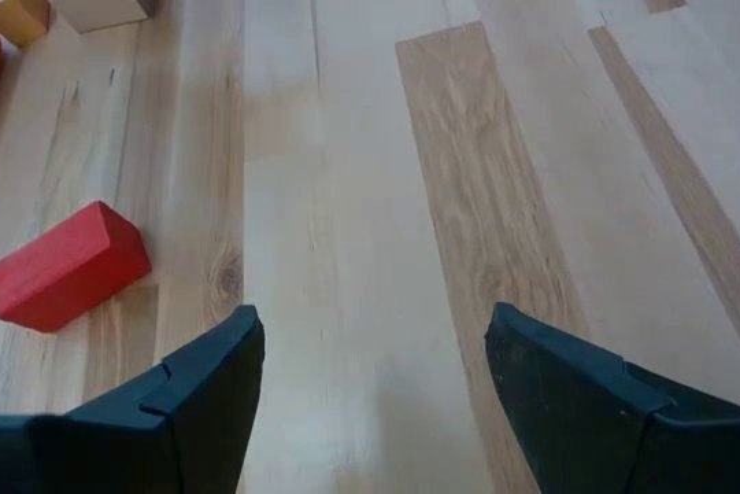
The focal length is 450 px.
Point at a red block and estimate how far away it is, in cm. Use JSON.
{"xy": [69, 265], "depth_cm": 19.5}
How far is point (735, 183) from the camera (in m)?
0.169
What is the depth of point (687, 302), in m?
0.157
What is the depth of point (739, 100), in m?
0.182
